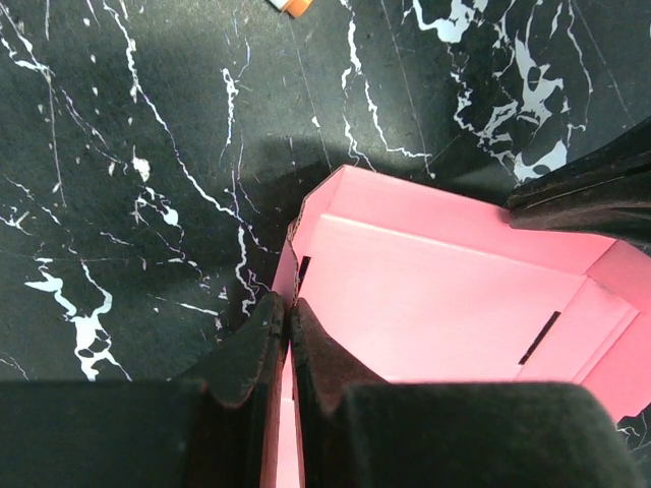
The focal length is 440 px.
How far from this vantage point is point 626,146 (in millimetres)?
134

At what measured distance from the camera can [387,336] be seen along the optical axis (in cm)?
20.8

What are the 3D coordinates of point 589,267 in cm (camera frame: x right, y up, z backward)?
(12.4, -1.1, -21.6)

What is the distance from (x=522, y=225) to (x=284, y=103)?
10.1 centimetres

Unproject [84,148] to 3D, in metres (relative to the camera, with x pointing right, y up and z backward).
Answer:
(-0.088, 0.035, -0.155)

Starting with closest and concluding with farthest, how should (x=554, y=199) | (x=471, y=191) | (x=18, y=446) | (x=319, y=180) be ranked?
(x=18, y=446)
(x=554, y=199)
(x=319, y=180)
(x=471, y=191)

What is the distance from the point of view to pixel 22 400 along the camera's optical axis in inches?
1.22

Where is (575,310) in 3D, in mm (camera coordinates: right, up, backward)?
(122, -33, -223)

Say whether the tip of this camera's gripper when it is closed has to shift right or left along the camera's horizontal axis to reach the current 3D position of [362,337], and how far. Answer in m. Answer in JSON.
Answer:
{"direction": "right", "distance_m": 0.030}

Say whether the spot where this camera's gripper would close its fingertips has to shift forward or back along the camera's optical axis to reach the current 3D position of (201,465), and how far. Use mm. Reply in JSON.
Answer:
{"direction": "back", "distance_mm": 108}

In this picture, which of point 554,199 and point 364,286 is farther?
point 364,286

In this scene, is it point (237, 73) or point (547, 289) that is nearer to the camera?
point (237, 73)

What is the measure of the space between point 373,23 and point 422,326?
132mm

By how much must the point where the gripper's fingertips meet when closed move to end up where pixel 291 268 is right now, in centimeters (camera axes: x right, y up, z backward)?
(0.2, 1.1, 0.0)

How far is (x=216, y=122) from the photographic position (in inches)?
6.46

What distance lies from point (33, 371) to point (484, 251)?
0.204m

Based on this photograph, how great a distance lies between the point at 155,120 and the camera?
0.158 metres

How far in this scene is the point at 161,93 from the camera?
0.155m

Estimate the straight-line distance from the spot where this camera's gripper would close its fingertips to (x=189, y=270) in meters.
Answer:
0.057

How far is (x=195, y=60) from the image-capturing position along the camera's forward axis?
0.154 m

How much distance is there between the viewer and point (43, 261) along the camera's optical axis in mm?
165

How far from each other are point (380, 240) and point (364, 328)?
0.148 ft

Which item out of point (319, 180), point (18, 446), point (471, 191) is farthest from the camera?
point (471, 191)

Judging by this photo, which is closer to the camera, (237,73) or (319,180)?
(237,73)

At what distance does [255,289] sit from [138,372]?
2.64 inches

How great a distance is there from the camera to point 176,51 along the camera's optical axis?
0.151 metres

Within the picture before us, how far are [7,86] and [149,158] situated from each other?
0.166 ft
